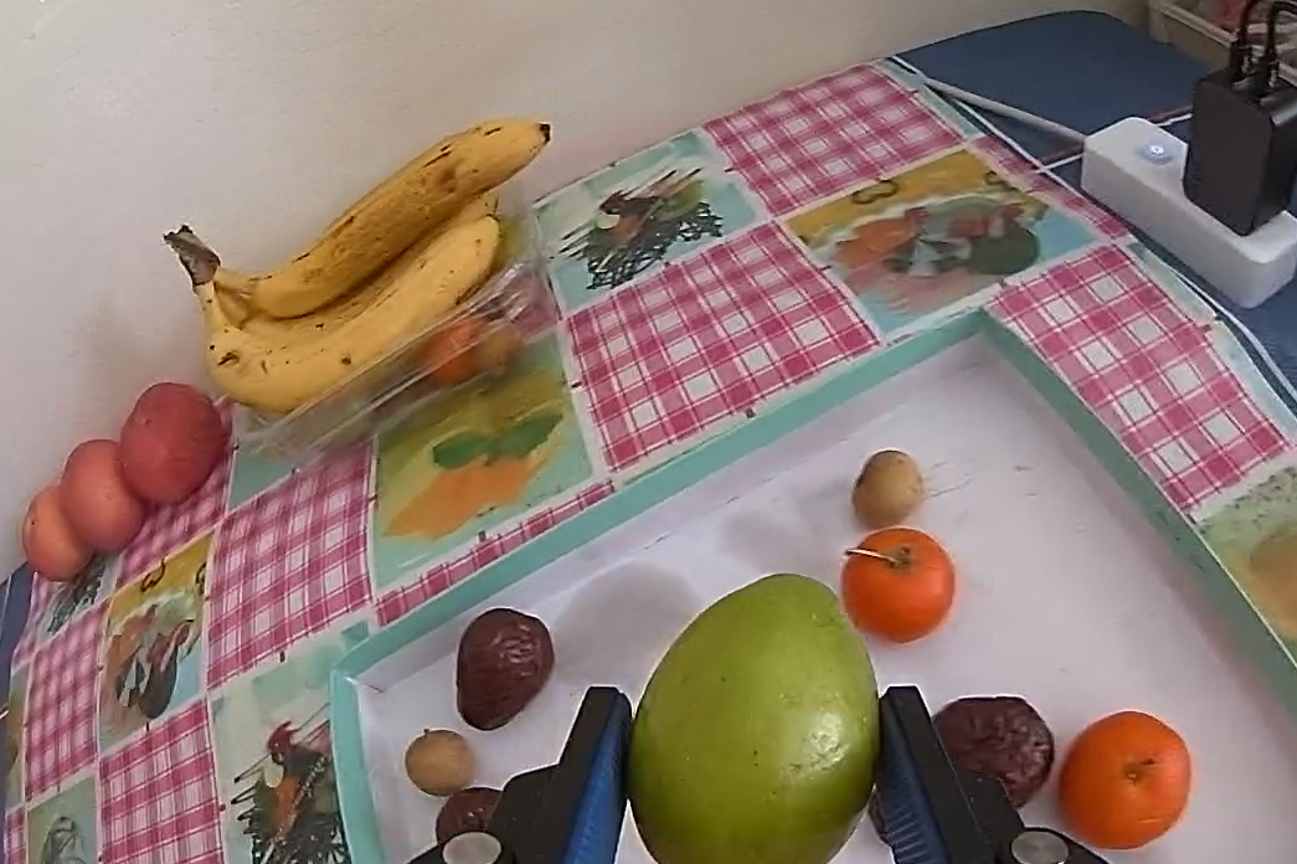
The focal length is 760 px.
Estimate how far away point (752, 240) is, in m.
0.376
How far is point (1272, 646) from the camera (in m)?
0.183
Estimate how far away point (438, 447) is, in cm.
34.9
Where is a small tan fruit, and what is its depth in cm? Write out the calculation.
Pixel: (889, 486)
Opposite edges: (859, 517), (914, 461)
Span in the image = √((914 − 859)² + (517 − 461)²) = 78 px
True span ≈ 2.7 cm
Distance = focal length × true span ÷ span in the image = 760 × 2.7 ÷ 78 = 26.3 cm
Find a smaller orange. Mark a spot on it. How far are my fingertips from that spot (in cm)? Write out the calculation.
Where the fingertips would meet: pixel (751, 723), depth ≈ 12.9 cm
Smaller orange: pixel (896, 581), depth ≈ 22.2 cm
Ahead = object depth − fingertip depth = 22.2 − 12.9 = 9.3 cm
Right of the fingertips ≈ 4.3 cm
Down from the fingertips ≈ -1.6 cm
Distance = √(ahead² + right² + down²) = √(9.3² + 4.3² + (-1.6)²) = 10.4 cm
